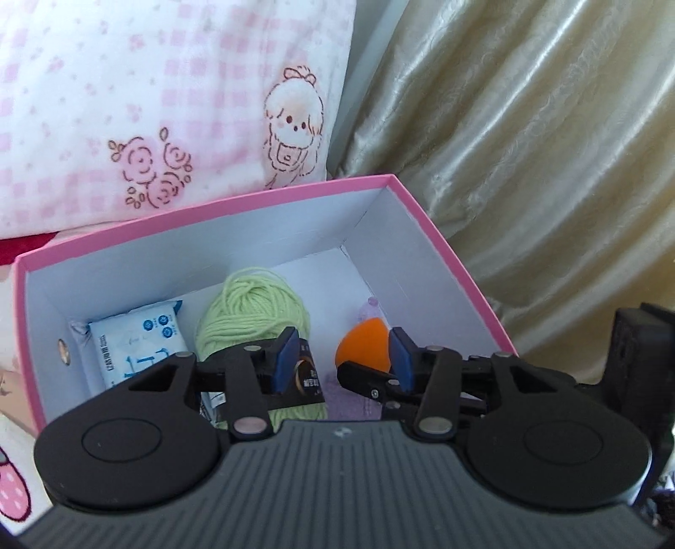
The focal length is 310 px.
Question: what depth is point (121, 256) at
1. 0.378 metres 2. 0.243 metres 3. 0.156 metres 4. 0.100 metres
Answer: 3

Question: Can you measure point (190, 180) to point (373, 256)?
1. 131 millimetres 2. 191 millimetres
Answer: 2

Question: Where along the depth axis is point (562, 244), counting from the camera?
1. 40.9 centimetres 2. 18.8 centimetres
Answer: 1

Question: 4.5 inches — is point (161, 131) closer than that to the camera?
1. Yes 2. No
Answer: 2

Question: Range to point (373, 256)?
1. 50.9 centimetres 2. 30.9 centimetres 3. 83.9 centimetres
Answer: 2

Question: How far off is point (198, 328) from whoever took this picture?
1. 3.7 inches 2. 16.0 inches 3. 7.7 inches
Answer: 3

